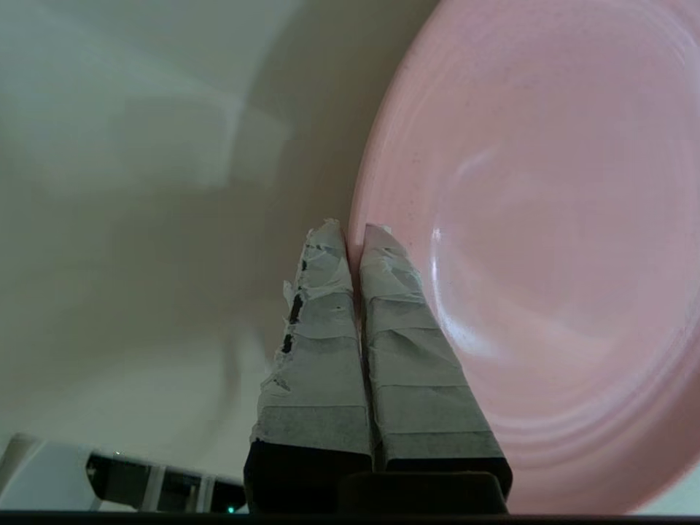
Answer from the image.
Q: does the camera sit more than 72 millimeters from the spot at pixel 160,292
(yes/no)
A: Yes.
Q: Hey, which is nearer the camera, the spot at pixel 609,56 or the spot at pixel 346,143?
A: spot at pixel 346,143
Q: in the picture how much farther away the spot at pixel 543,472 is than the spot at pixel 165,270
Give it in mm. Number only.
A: 68
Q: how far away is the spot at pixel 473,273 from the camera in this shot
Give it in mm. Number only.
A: 183
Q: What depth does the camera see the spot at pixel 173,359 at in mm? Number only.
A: 143
